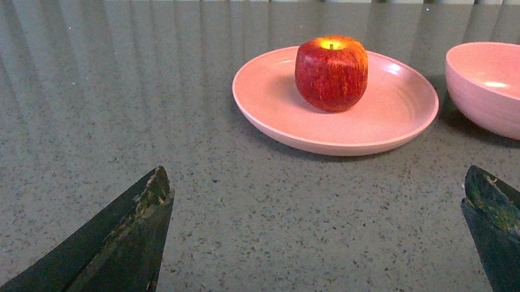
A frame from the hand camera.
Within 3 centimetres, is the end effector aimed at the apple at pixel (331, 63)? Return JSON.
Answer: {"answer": false}
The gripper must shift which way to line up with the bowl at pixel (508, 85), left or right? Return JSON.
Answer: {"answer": "right"}
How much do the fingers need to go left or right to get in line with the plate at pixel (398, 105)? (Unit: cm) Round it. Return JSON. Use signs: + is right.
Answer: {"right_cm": 11}
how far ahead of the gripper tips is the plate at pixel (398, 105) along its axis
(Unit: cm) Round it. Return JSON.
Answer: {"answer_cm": 22}
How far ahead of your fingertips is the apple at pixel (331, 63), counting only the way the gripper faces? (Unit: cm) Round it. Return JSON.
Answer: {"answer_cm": 20}
